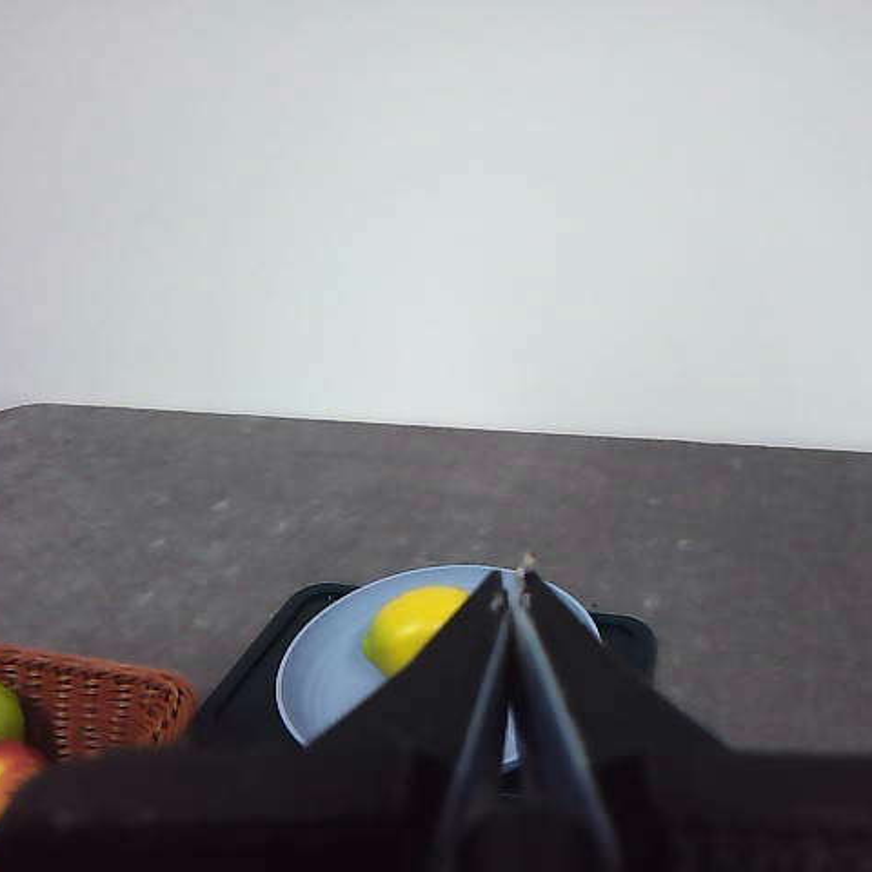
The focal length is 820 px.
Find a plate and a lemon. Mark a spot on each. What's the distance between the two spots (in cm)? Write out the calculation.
Plate: pixel (326, 676), depth ≈ 51.4 cm
Lemon: pixel (411, 618), depth ≈ 48.7 cm
Offset in the image plane ≈ 7.1 cm
Depth offset = 51.4 − 48.7 = 2.7 cm
Distance = √(offset in the image plane² + depth offset²) = √(7.1² + 2.7²) = 7.6 cm
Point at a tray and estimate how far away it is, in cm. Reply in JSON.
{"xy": [237, 716], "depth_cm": 50.3}
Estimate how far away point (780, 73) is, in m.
0.673
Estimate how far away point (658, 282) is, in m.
0.767
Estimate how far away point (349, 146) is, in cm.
78.9
